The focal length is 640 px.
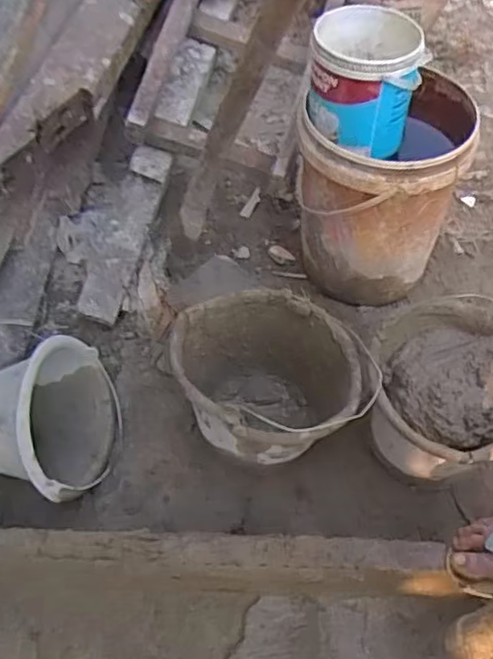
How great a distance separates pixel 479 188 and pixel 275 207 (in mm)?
485

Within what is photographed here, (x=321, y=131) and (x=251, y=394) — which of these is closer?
(x=321, y=131)

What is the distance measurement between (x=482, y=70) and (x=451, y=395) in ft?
3.715

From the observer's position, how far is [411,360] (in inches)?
42.53

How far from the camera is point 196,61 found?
1.569 m

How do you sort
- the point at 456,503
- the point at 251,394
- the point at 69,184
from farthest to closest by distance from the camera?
the point at 69,184 > the point at 251,394 > the point at 456,503

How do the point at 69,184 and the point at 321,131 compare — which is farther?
the point at 69,184

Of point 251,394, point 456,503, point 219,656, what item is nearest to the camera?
point 219,656

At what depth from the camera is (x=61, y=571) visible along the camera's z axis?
3.055 ft

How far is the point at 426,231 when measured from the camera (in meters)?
1.189

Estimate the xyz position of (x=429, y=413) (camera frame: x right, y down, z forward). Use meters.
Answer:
(0.293, 0.134, 1.009)

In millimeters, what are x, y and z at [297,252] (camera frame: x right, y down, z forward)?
(112, -167, 1414)

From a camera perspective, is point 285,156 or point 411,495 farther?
point 285,156

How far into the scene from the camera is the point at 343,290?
129.9cm

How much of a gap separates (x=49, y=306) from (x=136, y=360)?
0.876 ft

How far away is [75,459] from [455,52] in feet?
4.902

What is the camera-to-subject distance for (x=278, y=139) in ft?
5.295

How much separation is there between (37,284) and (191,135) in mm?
444

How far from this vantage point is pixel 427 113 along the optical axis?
1192 millimetres

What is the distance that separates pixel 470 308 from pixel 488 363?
10.3cm

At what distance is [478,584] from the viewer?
840 millimetres

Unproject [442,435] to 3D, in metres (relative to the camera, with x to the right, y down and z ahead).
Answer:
(0.310, 0.167, 0.994)

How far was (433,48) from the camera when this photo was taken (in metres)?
1.810
